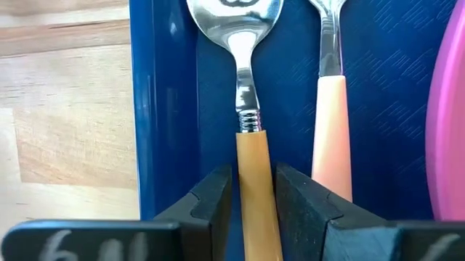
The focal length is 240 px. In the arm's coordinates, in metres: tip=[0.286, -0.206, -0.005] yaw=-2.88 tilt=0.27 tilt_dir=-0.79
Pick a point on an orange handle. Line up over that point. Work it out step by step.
Orange handle: pixel (253, 189)
Going straight down, the gripper lands at: (256, 173)
Gap right in the image ~ -0.001 m
Gap up in the image ~ -0.002 m
Image right, in the arm's axes = (cos(yaw), sin(yaw)) = (cos(-2.88), sin(-2.88)) = (-0.966, -0.259)
Image up, in the arm's axes = (-sin(yaw), cos(yaw)) = (0.259, -0.966)
Move = gap right * image right + gap up * image up = -0.001 * (-0.966, -0.259) + (-0.002) * (0.259, -0.966) = (0.000, 0.002) m
New position = tip + move = (0.286, -0.206) + (0.000, 0.002) = (0.286, -0.204) m
Distance to move = sqrt(0.000**2 + 0.002**2) = 0.002 m
Lined up to begin with (within 0.02 m)? 0.002 < 0.02, so yes
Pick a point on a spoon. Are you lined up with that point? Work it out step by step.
Spoon: pixel (243, 86)
Going straight down, the gripper lands at: (256, 173)
Gap right in the image ~ -0.006 m
Gap up in the image ~ 0.040 m
Image right, in the arm's axes = (cos(yaw), sin(yaw)) = (cos(-2.88), sin(-2.88)) = (-0.966, -0.259)
Image up, in the arm's axes = (-sin(yaw), cos(yaw)) = (0.259, -0.966)
Move = gap right * image right + gap up * image up = -0.006 * (-0.966, -0.259) + 0.040 * (0.259, -0.966) = (0.016, -0.037) m
New position = tip + move = (0.286, -0.206) + (0.016, -0.037) = (0.302, -0.243) m
Distance to move = sqrt(0.016**2 + (-0.037)**2) = 0.040 m
Lined up (within 0.02 m)? 0.040 >= 0.02, so no
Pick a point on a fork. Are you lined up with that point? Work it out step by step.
Fork: pixel (330, 109)
Going straight down, the gripper lands at: (256, 173)
Gap right in the image ~ 0.030 m
Gap up in the image ~ 0.030 m
Image right, in the arm's axes = (cos(yaw), sin(yaw)) = (cos(-2.88), sin(-2.88)) = (-0.966, -0.259)
Image up, in the arm's axes = (-sin(yaw), cos(yaw)) = (0.259, -0.966)
Move = gap right * image right + gap up * image up = 0.030 * (-0.966, -0.259) + 0.030 * (0.259, -0.966) = (-0.021, -0.037) m
New position = tip + move = (0.286, -0.206) + (-0.021, -0.037) = (0.265, -0.243) m
Distance to move = sqrt((-0.021)**2 + (-0.037)**2) = 0.043 m
Lined up (within 0.02 m)? 0.043 >= 0.02, so no
